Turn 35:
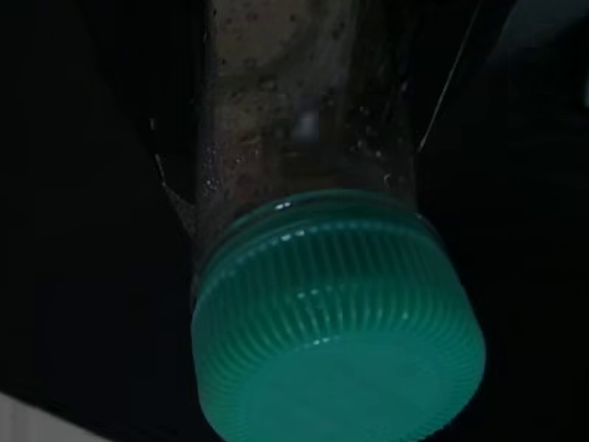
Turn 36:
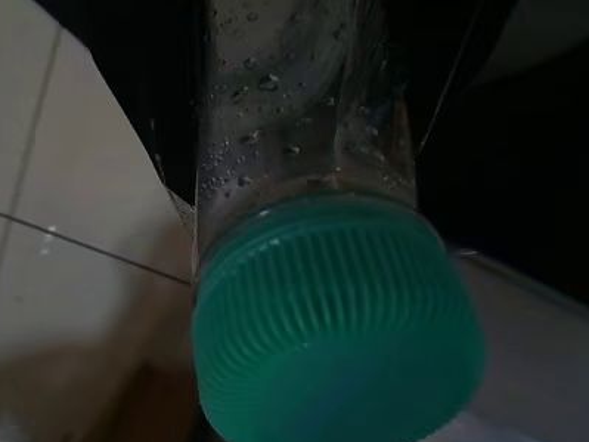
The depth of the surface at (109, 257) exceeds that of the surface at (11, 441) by 34.5 cm.
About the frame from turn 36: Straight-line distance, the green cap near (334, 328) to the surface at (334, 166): 1.9 cm.
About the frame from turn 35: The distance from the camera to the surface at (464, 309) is 6.5 cm.
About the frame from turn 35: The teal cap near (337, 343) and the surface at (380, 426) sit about 1.7 cm from each other.
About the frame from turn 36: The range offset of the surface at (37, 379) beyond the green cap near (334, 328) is 66.1 cm.
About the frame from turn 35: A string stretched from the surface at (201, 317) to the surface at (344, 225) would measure 1.9 cm.
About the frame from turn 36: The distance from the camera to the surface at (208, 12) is 7.1 cm.
